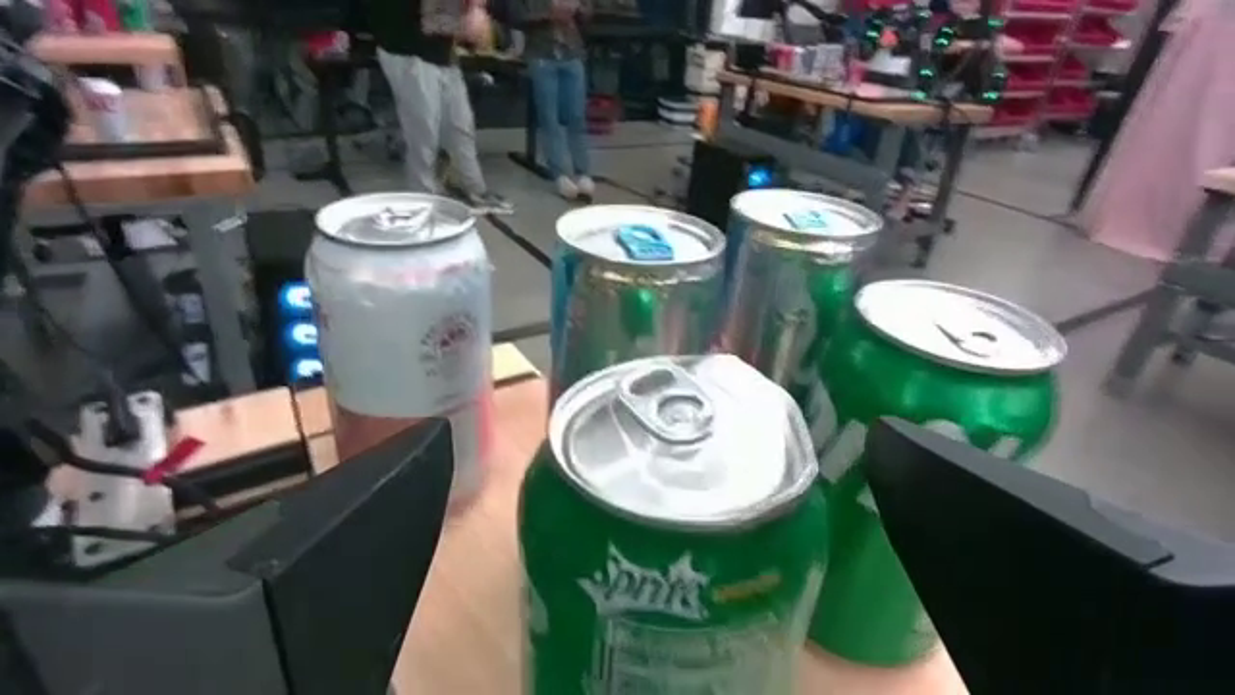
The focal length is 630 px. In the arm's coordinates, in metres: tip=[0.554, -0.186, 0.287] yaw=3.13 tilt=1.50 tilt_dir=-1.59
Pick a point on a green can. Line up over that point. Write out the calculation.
Green can: pixel (676, 512)
Spot straight below the gripper: (671, 464)
Error right in the image ≈ 0.001 m
Error up in the image ≈ -0.009 m
Image right, in the arm's axes = (cos(yaw), sin(yaw)) = (cos(3.13), sin(3.13)) = (-1.000, 0.012)
Image up, in the arm's axes = (-sin(yaw), cos(yaw)) = (-0.012, -1.000)
Move = error right × image right + error up × image up = 0.001 × (-1.000, 0.012) + (-0.009) × (-0.012, -1.000) = (-0.001, 0.009) m
Target = tip + move = (0.554, -0.186) + (-0.001, 0.009) = (0.553, -0.177) m
Length of the move = √((-0.001)² + 0.009²) = 0.009 m
Lined up to begin with (within 0.02 m)? 0.009 < 0.02, so yes
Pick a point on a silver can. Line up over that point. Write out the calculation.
Silver can: pixel (641, 253)
Spot straight below the gripper: (671, 464)
Error right in the image ≈ -0.003 m
Error up in the image ≈ 0.085 m
Image right, in the arm's axes = (cos(yaw), sin(yaw)) = (cos(3.13), sin(3.13)) = (-1.000, 0.012)
Image up, in the arm's axes = (-sin(yaw), cos(yaw)) = (-0.012, -1.000)
Move = error right × image right + error up × image up = -0.003 × (-1.000, 0.012) + 0.085 × (-0.012, -1.000) = (0.002, -0.085) m
Target = tip + move = (0.554, -0.186) + (0.002, -0.085) = (0.556, -0.271) m
Length of the move = √(0.002² + (-0.085)²) = 0.085 m
Lined up to begin with (within 0.02 m)? 0.085 ≥ 0.02, so no
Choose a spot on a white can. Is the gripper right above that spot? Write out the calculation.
White can: pixel (396, 263)
Spot straight below the gripper: (671, 464)
Error right in the image ≈ -0.081 m
Error up in the image ≈ 0.105 m
Image right, in the arm's axes = (cos(yaw), sin(yaw)) = (cos(3.13), sin(3.13)) = (-1.000, 0.012)
Image up, in the arm's axes = (-sin(yaw), cos(yaw)) = (-0.012, -1.000)
Move = error right × image right + error up × image up = -0.081 × (-1.000, 0.012) + 0.105 × (-0.012, -1.000) = (0.080, -0.106) m
Target = tip + move = (0.554, -0.186) + (0.080, -0.106) = (0.634, -0.292) m
Length of the move = √(0.080² + (-0.106)²) = 0.133 m
Lined up (within 0.02 m)? 0.133 ≥ 0.02, so no
